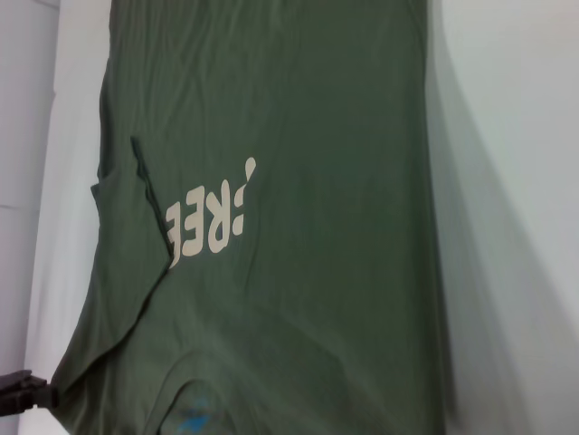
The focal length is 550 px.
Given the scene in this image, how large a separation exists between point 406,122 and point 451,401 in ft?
0.425

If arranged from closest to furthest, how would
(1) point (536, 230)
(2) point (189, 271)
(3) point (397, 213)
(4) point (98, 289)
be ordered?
(1) point (536, 230) → (3) point (397, 213) → (2) point (189, 271) → (4) point (98, 289)

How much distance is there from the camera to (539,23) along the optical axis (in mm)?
226

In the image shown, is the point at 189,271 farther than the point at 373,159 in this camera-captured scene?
Yes

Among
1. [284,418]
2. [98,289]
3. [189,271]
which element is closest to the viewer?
[284,418]

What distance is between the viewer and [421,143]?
0.260m

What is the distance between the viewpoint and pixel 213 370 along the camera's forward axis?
0.385 meters

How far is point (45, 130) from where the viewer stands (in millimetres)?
1031

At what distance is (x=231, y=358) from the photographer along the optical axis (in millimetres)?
366

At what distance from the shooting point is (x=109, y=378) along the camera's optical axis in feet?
1.847

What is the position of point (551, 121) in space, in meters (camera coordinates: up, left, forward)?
(0.039, -0.101, 0.218)

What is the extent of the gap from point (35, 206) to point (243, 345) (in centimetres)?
80.1

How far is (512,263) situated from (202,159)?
280mm

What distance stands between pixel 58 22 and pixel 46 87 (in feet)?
0.422

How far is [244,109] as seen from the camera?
15.44 inches

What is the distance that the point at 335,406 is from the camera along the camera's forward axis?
284 millimetres

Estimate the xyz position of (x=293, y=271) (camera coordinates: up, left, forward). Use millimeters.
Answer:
(-30, 0, 321)

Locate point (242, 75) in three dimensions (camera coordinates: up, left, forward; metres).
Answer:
(0.105, 0.037, 0.399)

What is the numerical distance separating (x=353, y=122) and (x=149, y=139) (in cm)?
30.5

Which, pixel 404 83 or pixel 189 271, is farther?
pixel 189 271

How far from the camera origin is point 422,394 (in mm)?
245

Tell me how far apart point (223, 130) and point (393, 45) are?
176mm

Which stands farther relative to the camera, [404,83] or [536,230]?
[404,83]
